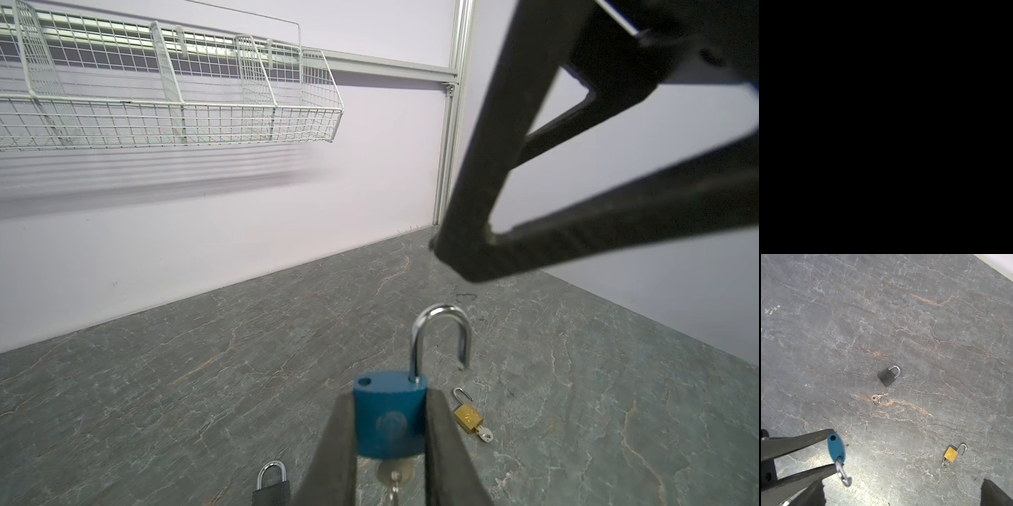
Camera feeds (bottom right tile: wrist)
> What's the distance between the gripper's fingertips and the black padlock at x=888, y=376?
29 centimeters
